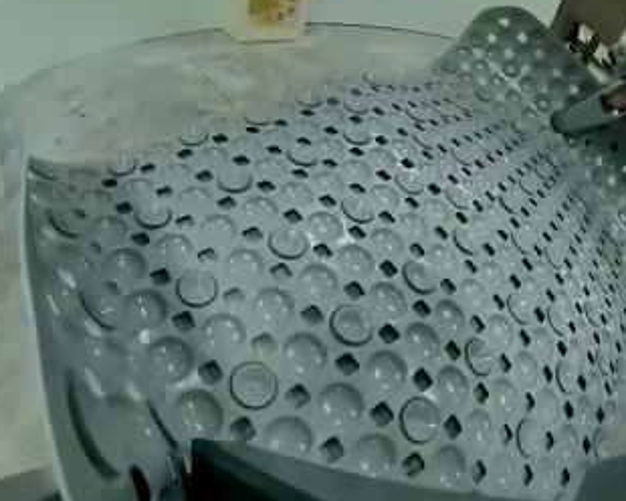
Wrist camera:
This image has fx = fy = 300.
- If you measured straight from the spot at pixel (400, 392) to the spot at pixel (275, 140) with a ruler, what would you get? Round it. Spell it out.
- Eighteen centimetres.
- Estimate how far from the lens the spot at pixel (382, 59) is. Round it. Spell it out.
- Forty centimetres.
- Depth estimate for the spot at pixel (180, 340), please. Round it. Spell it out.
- Twelve centimetres.
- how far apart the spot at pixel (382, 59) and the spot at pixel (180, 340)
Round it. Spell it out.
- Forty-four centimetres.
